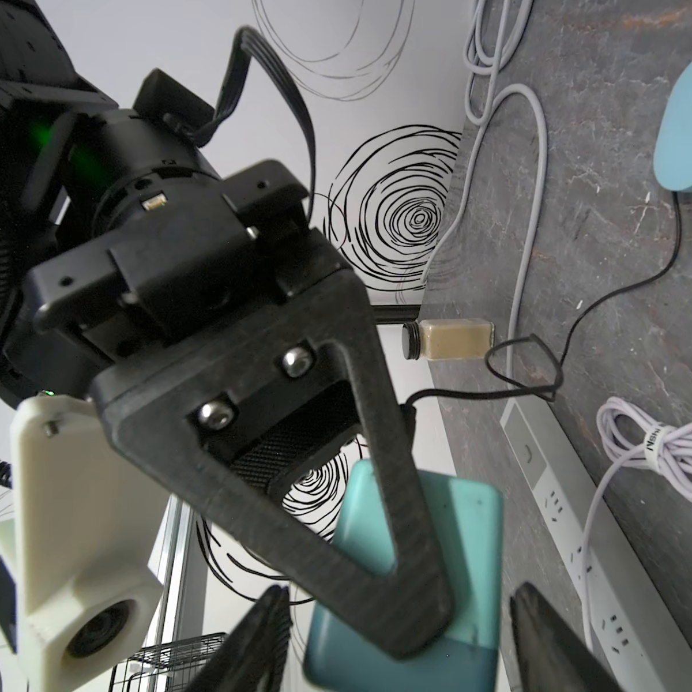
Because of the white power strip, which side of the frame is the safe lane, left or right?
Left.
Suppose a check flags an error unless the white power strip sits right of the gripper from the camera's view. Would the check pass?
Yes.
